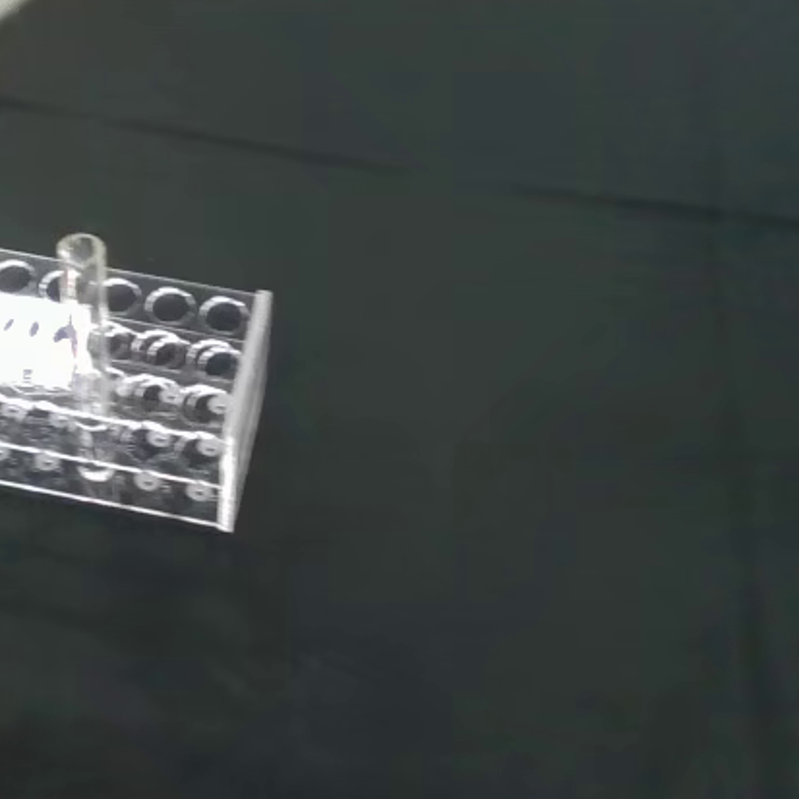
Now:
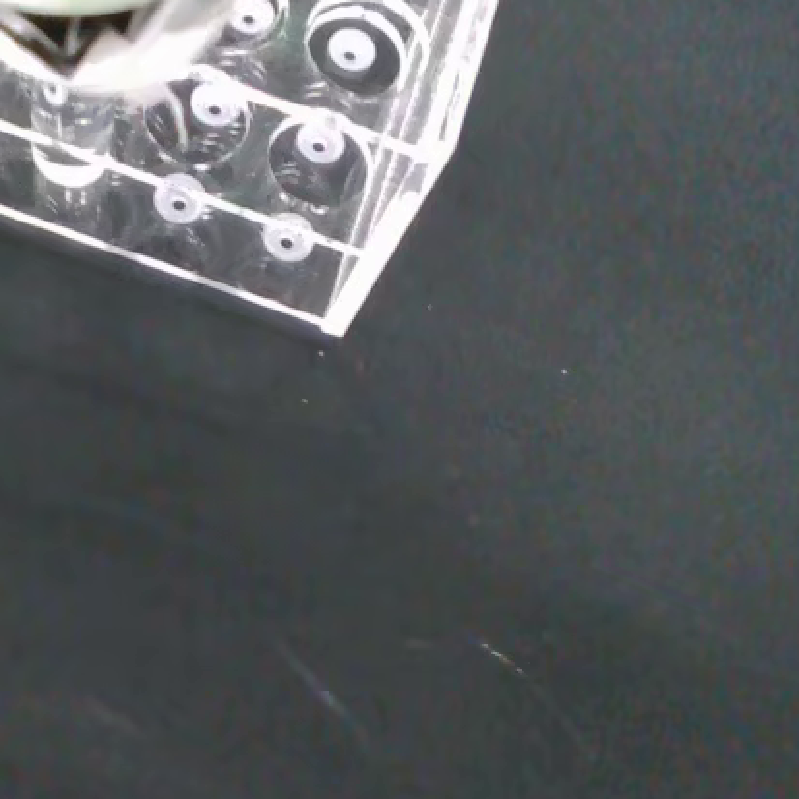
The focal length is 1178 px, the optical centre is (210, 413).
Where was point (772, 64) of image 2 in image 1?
[431, 381]
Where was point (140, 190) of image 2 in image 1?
[130, 477]
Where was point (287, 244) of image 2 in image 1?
[199, 493]
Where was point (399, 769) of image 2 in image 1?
[273, 716]
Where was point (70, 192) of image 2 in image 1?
[99, 483]
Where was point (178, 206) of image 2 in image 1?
[148, 483]
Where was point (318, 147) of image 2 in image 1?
[209, 449]
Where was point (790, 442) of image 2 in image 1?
[452, 553]
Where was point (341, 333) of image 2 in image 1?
[229, 529]
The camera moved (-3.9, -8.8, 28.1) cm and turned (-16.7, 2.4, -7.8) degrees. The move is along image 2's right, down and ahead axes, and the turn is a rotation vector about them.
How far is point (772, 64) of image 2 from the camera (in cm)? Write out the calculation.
Same point in image 1: (431, 381)
Lens distortion: small
Without the rotation = (431, 381) rotated by (16.7, -2.4, 7.8) degrees = (416, 56)
Disparity in x = 416 - 772 = -356 px
Pixels from centre = 416 - 210 = 206 px
Depth = (focal length * move right - pixels from centre * move ahead) / disparity = (1178 * (-3.9) - 206 * 28.1) / (-356) = (-4594.2 - 5788.6) / (-356) = -10382.8 / (-356) = 29.2 cm
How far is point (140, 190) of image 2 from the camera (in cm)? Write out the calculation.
Same point in image 1: (130, 477)
Lens distortion: small
Without the rotation = (130, 477) rotated by (16.7, -2.4, 7.8) degrees = (93, 113)
Disparity in y = 113 - 190 = -77 px
Pixels from centre = 113 - 413 = -300 px
Depth = (focal length * move down - pixels from centre * move ahead) / disparity = (1178 * (-8.8) - (-300) * 28.1) / (-77) = (-10366.4 - (-8430)) / (-77) = -1936.4 / (-77) = 25.1 cm
